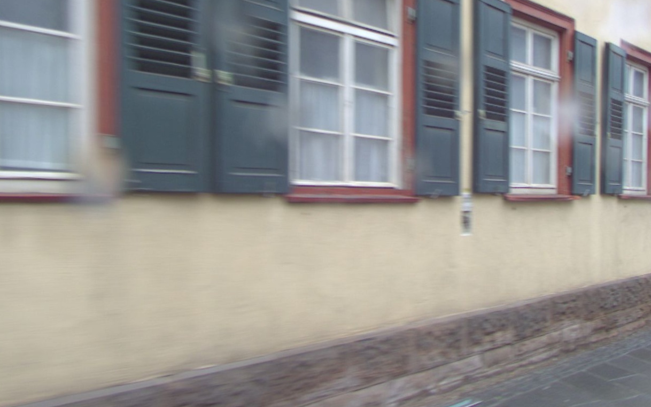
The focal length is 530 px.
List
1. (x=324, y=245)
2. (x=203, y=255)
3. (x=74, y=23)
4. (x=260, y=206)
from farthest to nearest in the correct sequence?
(x=324, y=245) > (x=260, y=206) > (x=203, y=255) > (x=74, y=23)

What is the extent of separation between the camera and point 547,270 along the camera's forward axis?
4.77 m

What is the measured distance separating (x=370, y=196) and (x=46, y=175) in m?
1.85

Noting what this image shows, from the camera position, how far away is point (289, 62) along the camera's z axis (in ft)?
10.1

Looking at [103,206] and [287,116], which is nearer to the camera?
[103,206]

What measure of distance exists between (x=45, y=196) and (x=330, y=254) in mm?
1594

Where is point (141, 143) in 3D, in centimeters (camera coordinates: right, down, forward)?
(-88, -28, 262)

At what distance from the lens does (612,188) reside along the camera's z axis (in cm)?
543

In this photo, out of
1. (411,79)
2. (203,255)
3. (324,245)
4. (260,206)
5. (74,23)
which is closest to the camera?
(74,23)

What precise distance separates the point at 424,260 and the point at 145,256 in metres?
1.98

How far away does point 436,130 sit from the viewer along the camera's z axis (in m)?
3.82

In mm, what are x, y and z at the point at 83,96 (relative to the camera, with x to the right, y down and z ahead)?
(-1155, -496, 2623)

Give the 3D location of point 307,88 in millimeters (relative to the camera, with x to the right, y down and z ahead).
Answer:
(-111, -707, 3407)

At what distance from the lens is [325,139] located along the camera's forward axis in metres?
3.53

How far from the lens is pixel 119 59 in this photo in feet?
8.46

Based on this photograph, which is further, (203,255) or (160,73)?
(203,255)

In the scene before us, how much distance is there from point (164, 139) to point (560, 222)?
381cm

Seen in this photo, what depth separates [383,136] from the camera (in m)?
3.75

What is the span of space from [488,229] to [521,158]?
0.94 m

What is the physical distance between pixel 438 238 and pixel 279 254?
1361mm

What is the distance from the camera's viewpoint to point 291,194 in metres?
3.15

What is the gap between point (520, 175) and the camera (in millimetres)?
4812

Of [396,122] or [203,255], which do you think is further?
[396,122]
